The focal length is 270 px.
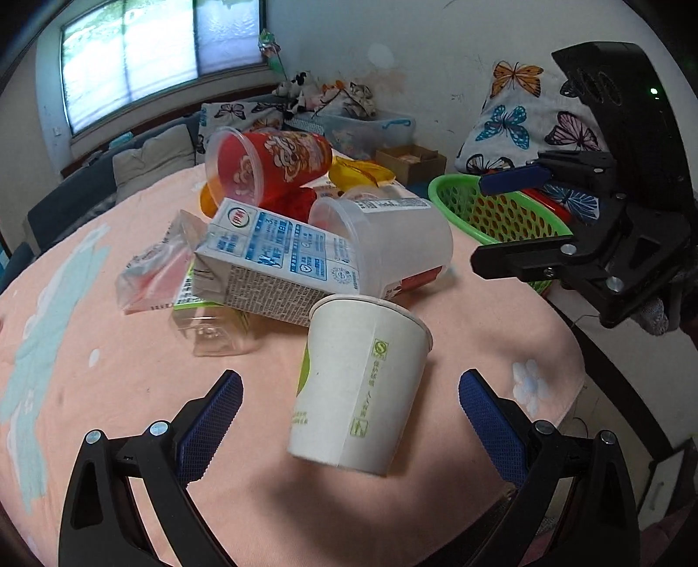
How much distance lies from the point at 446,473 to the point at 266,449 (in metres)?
0.112

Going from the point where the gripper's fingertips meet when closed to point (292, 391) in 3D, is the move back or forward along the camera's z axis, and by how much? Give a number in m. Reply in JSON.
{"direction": "forward", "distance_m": 0.040}

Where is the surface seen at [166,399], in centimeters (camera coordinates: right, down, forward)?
(-13.8, 7.8, 15.9)

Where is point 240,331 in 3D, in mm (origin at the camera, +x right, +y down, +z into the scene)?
(-79, 25, 184)

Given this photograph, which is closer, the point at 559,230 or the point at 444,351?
the point at 444,351

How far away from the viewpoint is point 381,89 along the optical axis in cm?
111.8

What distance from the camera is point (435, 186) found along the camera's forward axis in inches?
15.16

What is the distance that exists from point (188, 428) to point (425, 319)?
7.28 inches

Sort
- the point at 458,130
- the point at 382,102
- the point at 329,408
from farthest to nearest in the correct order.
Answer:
the point at 382,102 > the point at 458,130 > the point at 329,408

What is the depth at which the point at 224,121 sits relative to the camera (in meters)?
1.348

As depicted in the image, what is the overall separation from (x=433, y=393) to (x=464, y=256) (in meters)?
0.163

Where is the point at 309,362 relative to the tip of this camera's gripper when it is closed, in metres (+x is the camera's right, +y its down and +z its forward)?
(-0.020, -0.002, 0.002)

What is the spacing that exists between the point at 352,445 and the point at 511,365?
15.1cm

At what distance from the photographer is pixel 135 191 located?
1.162 metres

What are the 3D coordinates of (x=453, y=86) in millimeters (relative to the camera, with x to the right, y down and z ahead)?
(447, -890, 808)

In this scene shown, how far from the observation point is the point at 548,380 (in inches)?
6.70

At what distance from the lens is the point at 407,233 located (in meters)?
0.176

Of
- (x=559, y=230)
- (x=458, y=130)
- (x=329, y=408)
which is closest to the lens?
(x=329, y=408)

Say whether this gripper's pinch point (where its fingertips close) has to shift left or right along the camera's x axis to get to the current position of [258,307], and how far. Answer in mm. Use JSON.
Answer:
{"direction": "left", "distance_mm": 58}

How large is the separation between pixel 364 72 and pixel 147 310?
1.608m

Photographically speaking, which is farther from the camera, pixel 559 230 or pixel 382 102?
pixel 382 102

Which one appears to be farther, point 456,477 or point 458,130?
point 458,130

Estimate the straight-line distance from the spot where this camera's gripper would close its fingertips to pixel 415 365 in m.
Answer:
0.036

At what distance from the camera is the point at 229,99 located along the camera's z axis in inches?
63.05

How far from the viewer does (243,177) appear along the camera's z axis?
0.223 metres

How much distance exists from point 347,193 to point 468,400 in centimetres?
19.5

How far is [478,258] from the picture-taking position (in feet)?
0.380
